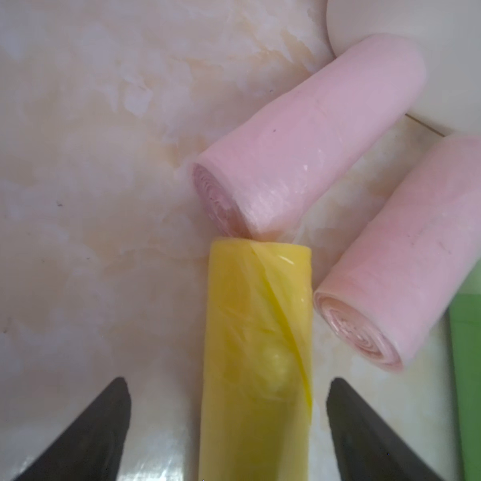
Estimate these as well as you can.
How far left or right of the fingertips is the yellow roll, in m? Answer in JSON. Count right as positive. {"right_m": 0.011}
